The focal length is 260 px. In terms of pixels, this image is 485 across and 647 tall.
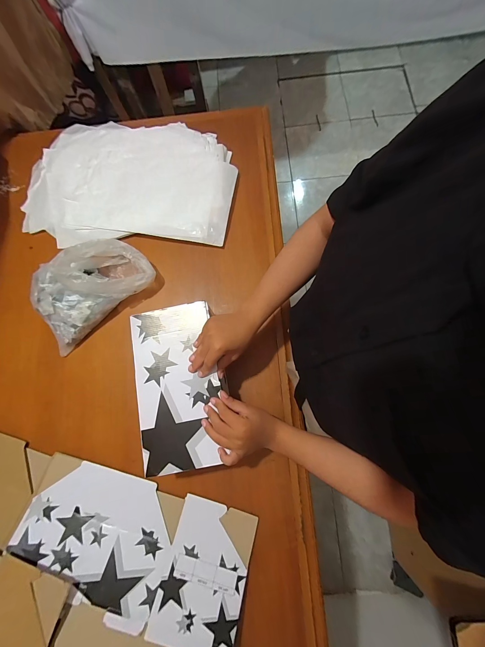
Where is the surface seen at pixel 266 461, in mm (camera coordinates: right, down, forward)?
(47, 272, 509)

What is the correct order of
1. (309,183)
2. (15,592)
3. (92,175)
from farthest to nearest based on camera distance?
(309,183) → (92,175) → (15,592)

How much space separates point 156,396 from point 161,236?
372 mm

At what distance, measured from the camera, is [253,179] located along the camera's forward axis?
2.118 feet

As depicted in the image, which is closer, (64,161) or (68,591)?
(68,591)

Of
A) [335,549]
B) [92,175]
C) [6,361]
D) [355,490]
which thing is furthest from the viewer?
[335,549]

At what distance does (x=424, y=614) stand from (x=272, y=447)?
4.502ft

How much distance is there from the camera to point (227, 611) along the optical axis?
436 mm

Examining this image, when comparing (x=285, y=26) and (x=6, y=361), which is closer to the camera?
(x=6, y=361)

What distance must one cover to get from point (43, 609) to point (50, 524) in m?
0.11

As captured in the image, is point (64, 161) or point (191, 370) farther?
point (64, 161)

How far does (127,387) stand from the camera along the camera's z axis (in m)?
0.55

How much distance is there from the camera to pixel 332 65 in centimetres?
172.0

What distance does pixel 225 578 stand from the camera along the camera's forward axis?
0.46m

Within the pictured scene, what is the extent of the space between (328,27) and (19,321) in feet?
4.13

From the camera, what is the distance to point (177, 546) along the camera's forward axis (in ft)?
1.55

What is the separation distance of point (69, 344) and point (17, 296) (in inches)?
7.80

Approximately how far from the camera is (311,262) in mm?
405

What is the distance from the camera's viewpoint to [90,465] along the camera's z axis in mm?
517

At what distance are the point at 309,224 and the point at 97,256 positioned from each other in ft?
1.50

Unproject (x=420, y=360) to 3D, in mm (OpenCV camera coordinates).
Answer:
(292, 60, 425)

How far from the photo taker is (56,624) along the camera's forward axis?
16.23 inches

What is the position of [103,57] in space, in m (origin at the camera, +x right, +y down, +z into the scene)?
(-0.437, -0.833, 0.810)
